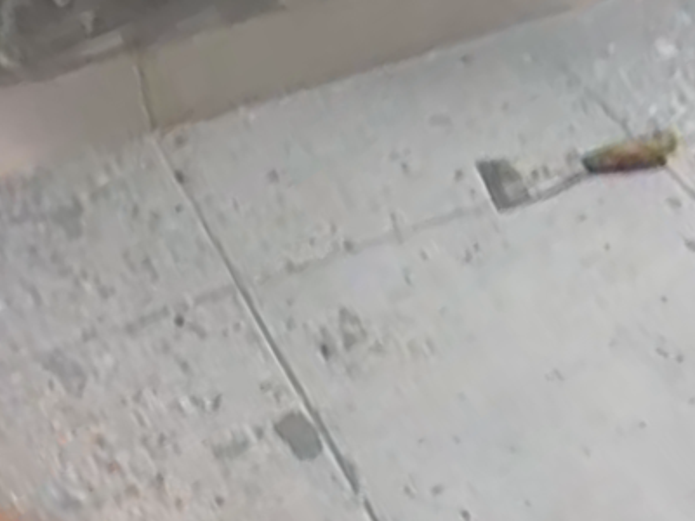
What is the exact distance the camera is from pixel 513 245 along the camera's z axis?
1.05 metres

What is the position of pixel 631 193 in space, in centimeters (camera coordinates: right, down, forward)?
(24.8, -5.6, 109.0)

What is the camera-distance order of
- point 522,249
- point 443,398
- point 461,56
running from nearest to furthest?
point 443,398 → point 522,249 → point 461,56

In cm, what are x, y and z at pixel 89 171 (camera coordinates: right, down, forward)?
(-23.8, -8.0, 114.3)

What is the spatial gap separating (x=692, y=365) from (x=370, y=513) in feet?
0.95

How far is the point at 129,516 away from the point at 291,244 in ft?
0.98

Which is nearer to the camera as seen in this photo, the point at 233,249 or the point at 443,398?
the point at 443,398

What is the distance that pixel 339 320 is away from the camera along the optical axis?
3.270 feet

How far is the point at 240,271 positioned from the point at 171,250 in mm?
66

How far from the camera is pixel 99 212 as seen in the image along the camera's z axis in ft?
3.60

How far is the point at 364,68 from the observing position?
1221mm

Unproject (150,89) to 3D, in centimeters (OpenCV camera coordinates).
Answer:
(-18.1, -15.4, 115.0)

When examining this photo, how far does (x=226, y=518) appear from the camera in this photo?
86.2cm

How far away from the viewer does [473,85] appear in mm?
1203

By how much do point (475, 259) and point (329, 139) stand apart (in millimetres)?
202

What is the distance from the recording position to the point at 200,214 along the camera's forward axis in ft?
3.58

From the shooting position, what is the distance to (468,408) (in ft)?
3.05

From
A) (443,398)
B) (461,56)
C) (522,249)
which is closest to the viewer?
(443,398)

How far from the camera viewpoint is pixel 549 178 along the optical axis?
1.11 metres

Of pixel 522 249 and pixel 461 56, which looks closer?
pixel 522 249

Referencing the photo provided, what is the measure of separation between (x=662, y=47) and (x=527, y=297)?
396mm

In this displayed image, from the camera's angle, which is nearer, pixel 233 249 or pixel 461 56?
pixel 233 249

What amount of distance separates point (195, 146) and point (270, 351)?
0.882 feet
